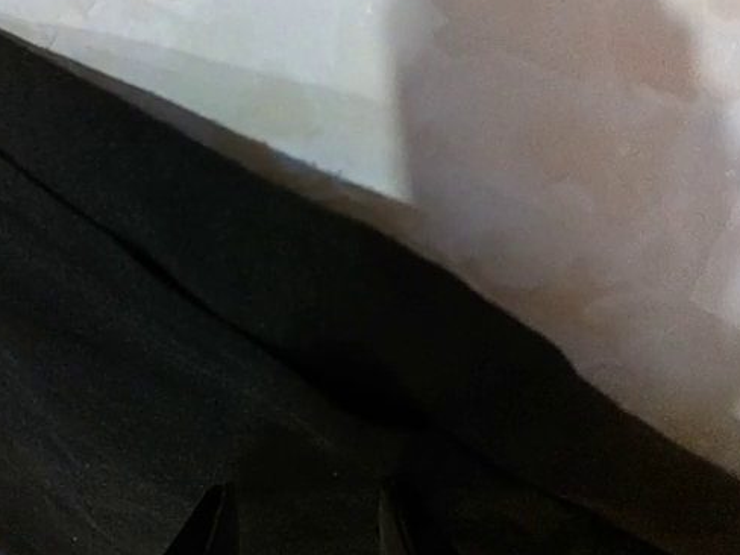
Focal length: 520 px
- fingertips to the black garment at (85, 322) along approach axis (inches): 0.7
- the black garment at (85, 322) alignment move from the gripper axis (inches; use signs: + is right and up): (-1.8, 1.2)
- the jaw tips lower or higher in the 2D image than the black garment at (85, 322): lower
